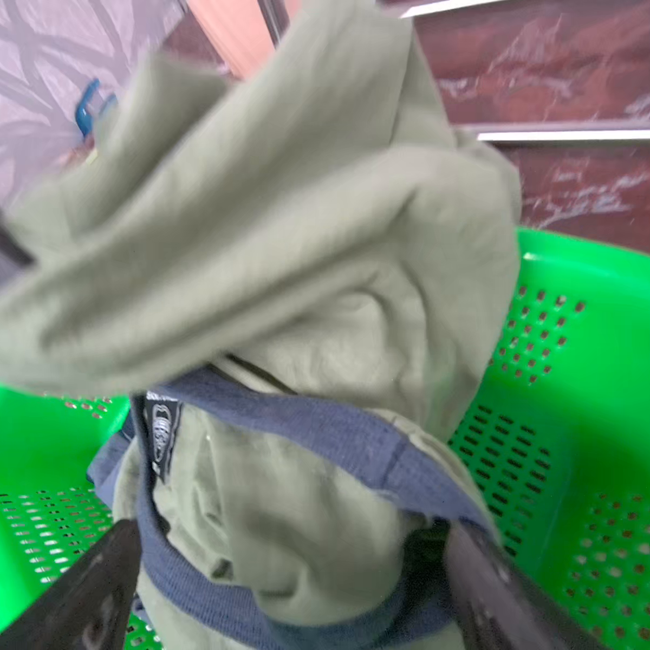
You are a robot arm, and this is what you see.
Should the jaws be shifted right to match up with the green basket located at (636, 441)? (Y/N)
Y.

How far ahead of the fingertips is the green basket, measured along the gripper's pointing direction?
About 53 mm.

